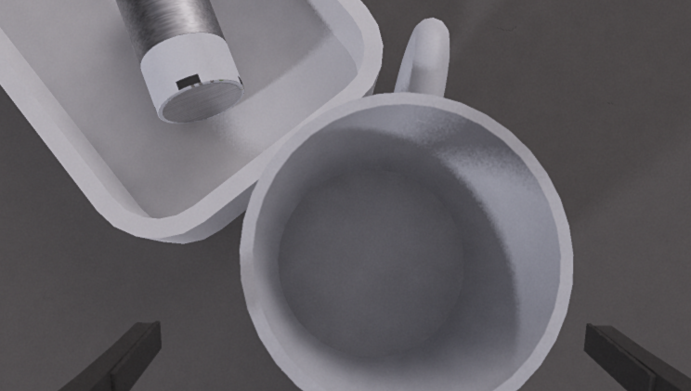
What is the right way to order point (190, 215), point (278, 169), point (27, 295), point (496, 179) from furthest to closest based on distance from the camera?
point (27, 295) > point (190, 215) > point (496, 179) > point (278, 169)

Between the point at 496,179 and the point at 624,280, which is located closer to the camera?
the point at 496,179

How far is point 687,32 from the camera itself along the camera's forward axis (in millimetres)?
214

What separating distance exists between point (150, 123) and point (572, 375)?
0.639ft

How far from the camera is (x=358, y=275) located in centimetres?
18.4

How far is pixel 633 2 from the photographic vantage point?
0.215m

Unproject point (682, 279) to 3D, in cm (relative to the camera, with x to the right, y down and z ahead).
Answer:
(13.6, 3.4, 19.6)

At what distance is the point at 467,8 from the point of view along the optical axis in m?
0.210

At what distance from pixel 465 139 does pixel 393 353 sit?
0.091 metres

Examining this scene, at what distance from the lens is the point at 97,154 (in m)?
0.185

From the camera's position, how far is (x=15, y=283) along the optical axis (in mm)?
180

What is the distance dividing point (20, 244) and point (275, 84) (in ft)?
0.388

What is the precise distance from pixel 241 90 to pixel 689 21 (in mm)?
198

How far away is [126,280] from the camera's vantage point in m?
0.183

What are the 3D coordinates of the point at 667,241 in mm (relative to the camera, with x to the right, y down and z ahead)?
(132, 19, 198)

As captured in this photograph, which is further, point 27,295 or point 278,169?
point 27,295

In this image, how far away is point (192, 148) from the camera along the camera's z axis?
18.9 cm

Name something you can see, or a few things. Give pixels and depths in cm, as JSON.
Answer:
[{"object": "battery", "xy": [179, 48], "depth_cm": 16.1}, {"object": "tray", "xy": [111, 109], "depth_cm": 19.0}, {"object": "mug", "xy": [407, 254], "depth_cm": 18.7}]
